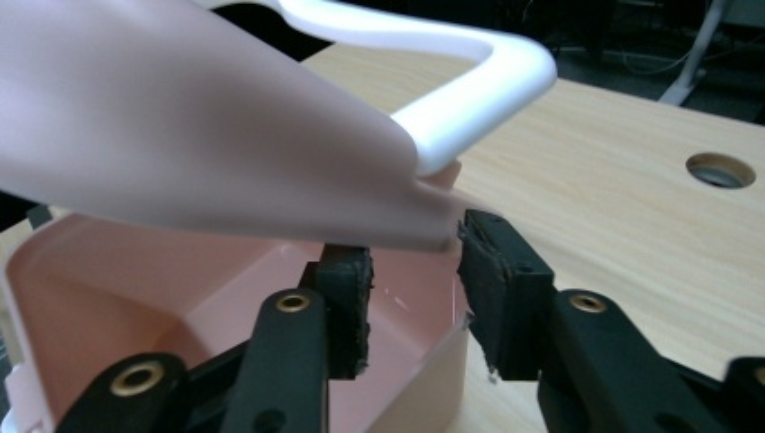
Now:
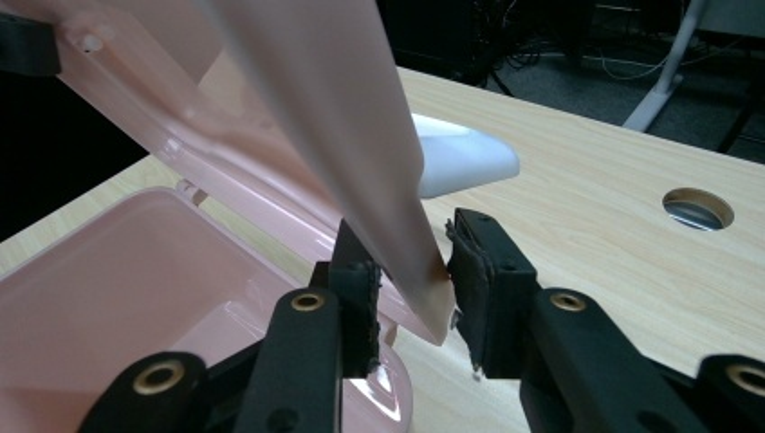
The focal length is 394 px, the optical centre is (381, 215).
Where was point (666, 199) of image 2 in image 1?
[689, 163]
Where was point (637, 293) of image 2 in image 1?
[660, 242]
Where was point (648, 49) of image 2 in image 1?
[670, 44]
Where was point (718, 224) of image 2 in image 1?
[740, 184]
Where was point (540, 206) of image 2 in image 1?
[567, 168]
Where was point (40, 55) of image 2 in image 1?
moved
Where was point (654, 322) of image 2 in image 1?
[676, 266]
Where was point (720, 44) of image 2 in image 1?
[746, 38]
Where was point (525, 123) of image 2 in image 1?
[552, 96]
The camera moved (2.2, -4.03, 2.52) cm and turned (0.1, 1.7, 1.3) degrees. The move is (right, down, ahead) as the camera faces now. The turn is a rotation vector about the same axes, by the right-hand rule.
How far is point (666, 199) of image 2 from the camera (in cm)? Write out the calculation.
Match in image 1: (689, 163)
Lens distortion: small
Corrected for the turn = (689, 163) rotated by (-0.1, -1.7, -1.3) degrees = (669, 158)
Shift in y = 158 - 199 = -41 px
Pixels from centre = 158 - 215 = -57 px
Depth = (focal length * move down - pixels from centre * move ahead) / shift = (394 * (-4.03) - (-57) * 2.52) / (-41) = (-1587.82 - (-143.64)) / (-41) = -1444.18 / (-41) = 35.2 cm
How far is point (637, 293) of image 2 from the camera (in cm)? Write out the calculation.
Match in image 1: (660, 242)
Lens distortion: small
Corrected for the turn = (660, 242) rotated by (-0.1, -1.7, -1.3) degrees = (643, 236)
Shift in y = 236 - 293 = -57 px
Pixels from centre = 236 - 215 = 21 px
Depth = (focal length * move down - pixels from centre * move ahead) / shift = (394 * (-4.03) - 21 * 2.52) / (-57) = (-1587.82 - 52.92) / (-57) = -1640.74 / (-57) = 28.8 cm
